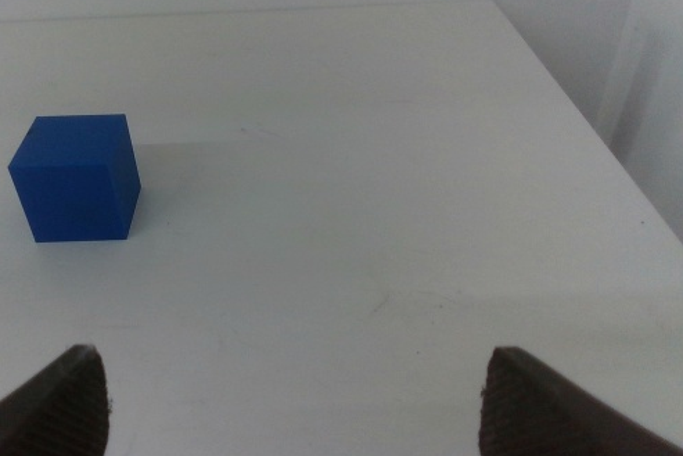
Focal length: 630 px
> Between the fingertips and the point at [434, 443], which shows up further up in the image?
the fingertips
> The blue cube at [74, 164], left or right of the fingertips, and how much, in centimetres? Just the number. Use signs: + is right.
-10.3
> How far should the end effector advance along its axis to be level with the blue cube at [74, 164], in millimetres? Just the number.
205
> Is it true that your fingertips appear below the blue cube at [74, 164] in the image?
yes
